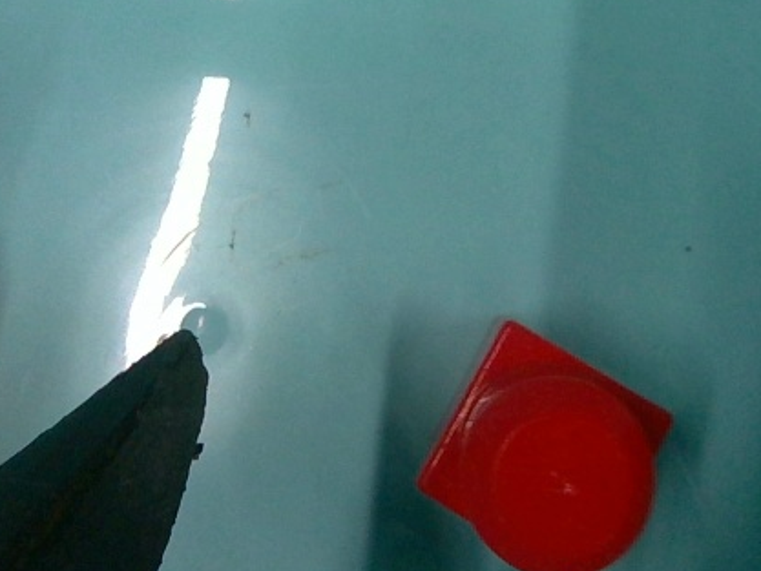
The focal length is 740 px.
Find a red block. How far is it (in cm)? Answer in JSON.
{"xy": [544, 478], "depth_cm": 10.0}
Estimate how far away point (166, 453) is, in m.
0.09
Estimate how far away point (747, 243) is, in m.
0.16
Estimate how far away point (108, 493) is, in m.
0.07
